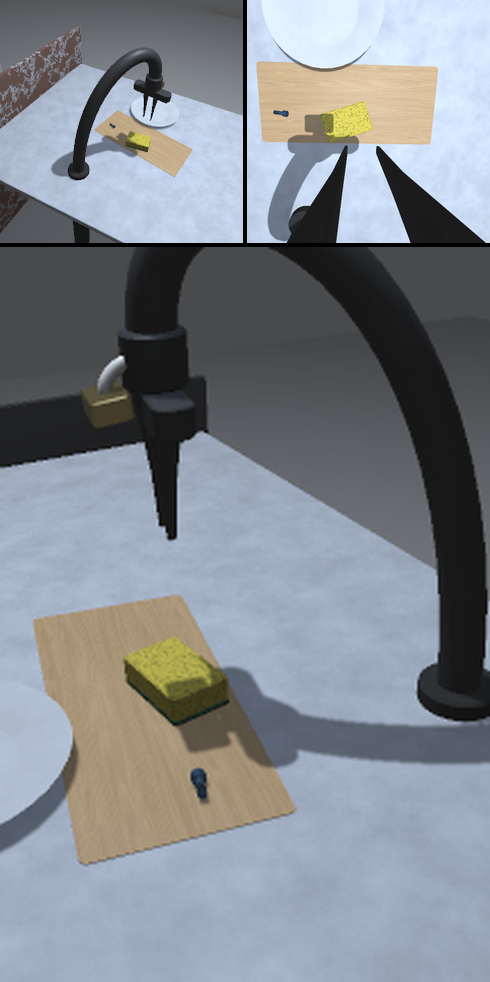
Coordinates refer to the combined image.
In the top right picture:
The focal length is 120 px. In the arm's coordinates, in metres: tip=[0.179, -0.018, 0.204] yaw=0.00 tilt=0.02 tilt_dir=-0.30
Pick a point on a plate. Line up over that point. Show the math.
Plate: at (323, 29)
Where the gripper would land: (356, 126)
Gap right in the image ≈ -0.079 m
Gap up in the image ≈ 0.227 m
Image right, in the arm's axes = (cos(yaw), sin(yaw)) = (cos(0.00), sin(0.00)) = (1.000, 0.000)
Image up, in the arm's axes = (-sin(yaw), cos(yaw)) = (0.000, 1.000)
Move = gap right × image right + gap up × image up = -0.079 × (1.000, 0.000) + 0.227 × (0.000, 1.000) = (-0.079, 0.227) m
Target = tip + move = (0.179, -0.018) + (-0.079, 0.227) = (0.100, 0.209) m
Distance to move = √((-0.079)² + 0.227²) = 0.240 m
Lined up before moving (within 0.02 m)? 0.240 ≥ 0.02, so no
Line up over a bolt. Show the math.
Bolt: at (280, 113)
Where the gripper would land: (356, 126)
Gap right in the image ≈ -0.189 m
Gap up in the image ≈ 0.029 m
Image right, in the arm's axes = (cos(yaw), sin(yaw)) = (cos(0.00), sin(0.00)) = (1.000, 0.000)
Image up, in the arm's axes = (-sin(yaw), cos(yaw)) = (0.000, 1.000)
Move = gap right × image right + gap up × image up = -0.189 × (1.000, 0.000) + 0.029 × (0.000, 1.000) = (-0.189, 0.029) m
Target = tip + move = (0.179, -0.018) + (-0.189, 0.029) = (-0.010, 0.011) m
Distance to move = √((-0.189)² + 0.029²) = 0.191 m
Lined up before moving (within 0.02 m)? 0.191 ≥ 0.02, so no
